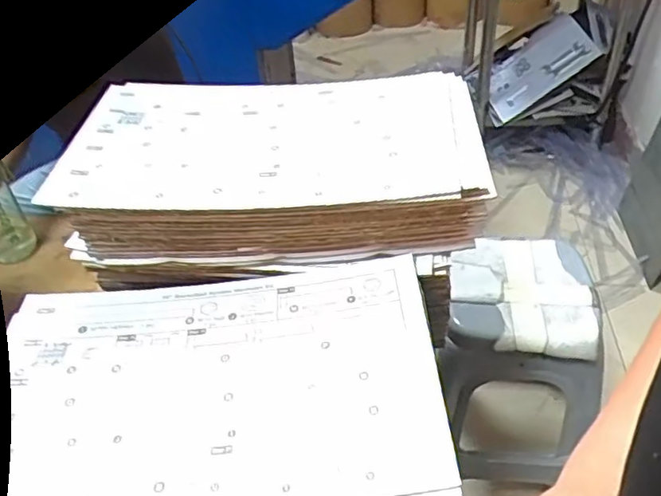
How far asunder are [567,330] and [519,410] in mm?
482

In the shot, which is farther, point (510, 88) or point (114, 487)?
point (510, 88)

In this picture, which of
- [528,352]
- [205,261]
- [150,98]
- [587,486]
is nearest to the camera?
[587,486]

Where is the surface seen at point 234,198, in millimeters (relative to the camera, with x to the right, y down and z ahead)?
(-91, -47, 561)

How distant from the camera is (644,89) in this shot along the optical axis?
2.191 m

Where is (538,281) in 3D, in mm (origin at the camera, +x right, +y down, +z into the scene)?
(405, 64, 1157)

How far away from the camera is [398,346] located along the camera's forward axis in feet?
1.713

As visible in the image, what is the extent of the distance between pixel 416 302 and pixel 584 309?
2.156 feet

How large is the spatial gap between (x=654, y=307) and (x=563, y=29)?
3.651 ft

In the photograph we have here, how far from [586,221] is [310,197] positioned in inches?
68.99

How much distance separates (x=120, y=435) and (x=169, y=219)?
0.206 meters

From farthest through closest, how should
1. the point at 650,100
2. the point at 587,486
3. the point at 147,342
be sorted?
the point at 650,100 → the point at 147,342 → the point at 587,486

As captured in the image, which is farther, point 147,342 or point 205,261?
point 205,261

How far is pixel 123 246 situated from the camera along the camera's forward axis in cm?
61.8

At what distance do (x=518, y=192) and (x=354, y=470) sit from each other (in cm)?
196.8

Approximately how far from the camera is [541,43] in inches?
89.62

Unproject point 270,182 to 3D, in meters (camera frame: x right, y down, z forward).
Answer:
(-0.059, -0.065, 0.584)

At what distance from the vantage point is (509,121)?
226.1 centimetres

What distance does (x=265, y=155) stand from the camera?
0.614 meters

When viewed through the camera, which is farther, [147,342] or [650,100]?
[650,100]

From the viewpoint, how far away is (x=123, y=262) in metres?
0.635

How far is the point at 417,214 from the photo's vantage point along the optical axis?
57.8 centimetres

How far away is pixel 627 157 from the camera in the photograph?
226.9 cm
